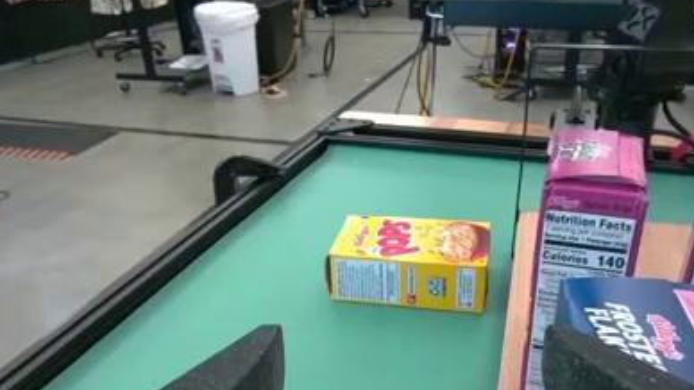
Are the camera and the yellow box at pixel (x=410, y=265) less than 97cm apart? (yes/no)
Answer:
yes
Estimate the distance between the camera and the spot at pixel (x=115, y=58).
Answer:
about 428.5cm
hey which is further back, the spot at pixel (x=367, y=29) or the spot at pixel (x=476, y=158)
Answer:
the spot at pixel (x=367, y=29)
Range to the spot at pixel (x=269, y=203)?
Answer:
about 62.0cm
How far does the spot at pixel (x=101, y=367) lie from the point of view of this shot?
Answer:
about 39.8cm
